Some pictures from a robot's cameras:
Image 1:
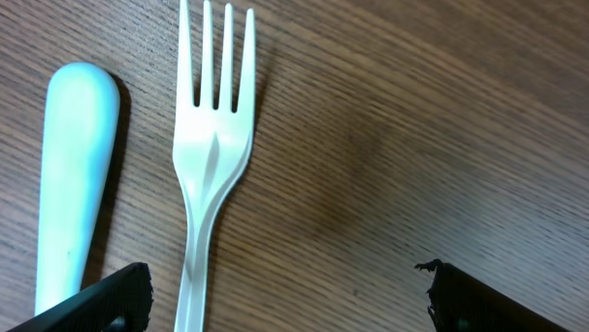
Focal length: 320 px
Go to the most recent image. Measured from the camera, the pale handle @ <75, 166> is 10.5 cm away.
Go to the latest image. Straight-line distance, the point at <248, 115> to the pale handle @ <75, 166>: 6.1 cm.
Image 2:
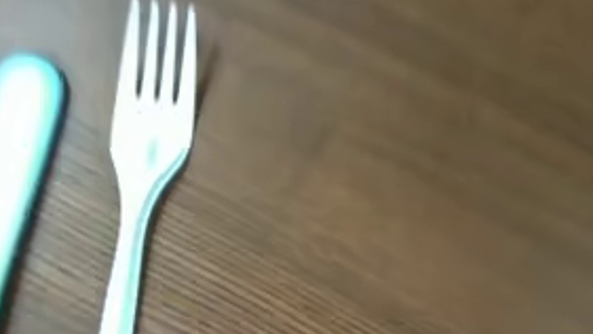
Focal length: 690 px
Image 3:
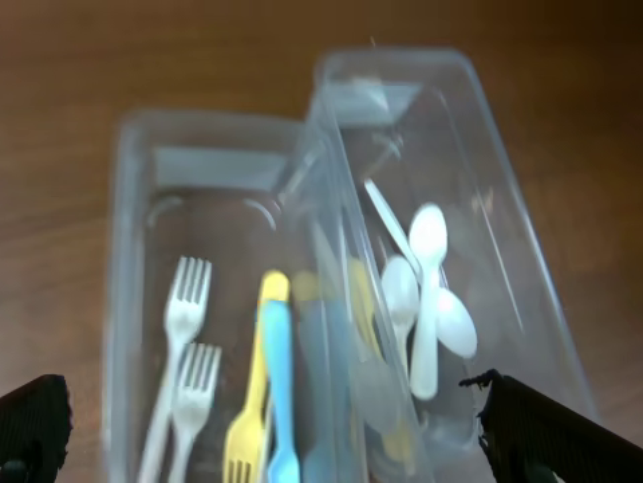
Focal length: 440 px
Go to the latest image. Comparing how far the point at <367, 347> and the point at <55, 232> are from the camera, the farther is the point at <367, 347>.
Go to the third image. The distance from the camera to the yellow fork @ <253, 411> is 30.2 cm.
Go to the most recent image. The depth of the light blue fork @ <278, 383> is 31.0 cm.
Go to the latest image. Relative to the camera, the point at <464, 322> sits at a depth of 37.7 cm.
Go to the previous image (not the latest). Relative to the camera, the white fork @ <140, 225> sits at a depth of 23.8 cm.
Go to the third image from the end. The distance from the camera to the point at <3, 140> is 11.0 cm.
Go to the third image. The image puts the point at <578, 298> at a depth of 44.8 cm.
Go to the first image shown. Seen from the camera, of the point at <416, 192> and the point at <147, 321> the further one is the point at <416, 192>.
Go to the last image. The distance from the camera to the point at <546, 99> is 51.5 cm.
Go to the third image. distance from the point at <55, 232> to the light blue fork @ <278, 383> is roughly 19.6 cm
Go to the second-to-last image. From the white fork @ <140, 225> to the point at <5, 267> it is 4.7 cm.
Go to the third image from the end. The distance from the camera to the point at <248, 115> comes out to 11.2 cm.
